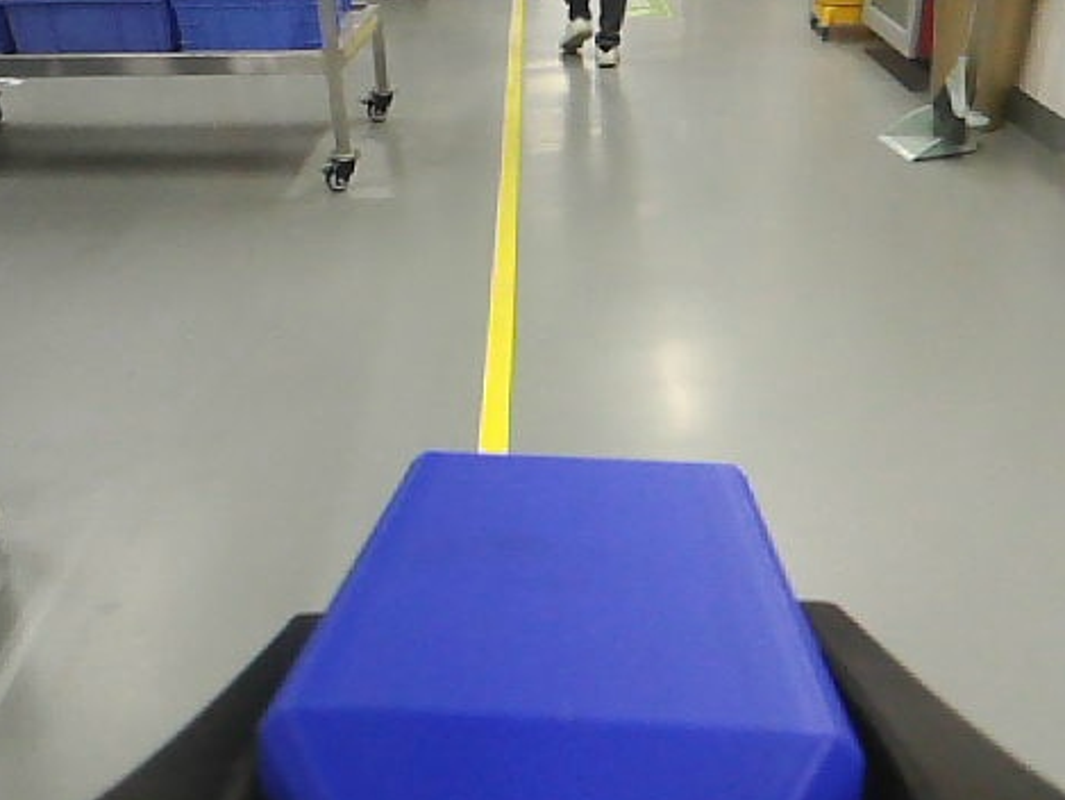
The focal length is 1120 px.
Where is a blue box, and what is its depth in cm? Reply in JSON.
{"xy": [562, 742], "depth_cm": 8.4}
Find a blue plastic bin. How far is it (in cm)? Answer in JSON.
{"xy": [96, 14], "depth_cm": 316.2}
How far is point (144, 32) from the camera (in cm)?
318.2
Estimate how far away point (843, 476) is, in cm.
196.5
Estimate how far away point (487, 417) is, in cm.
215.9
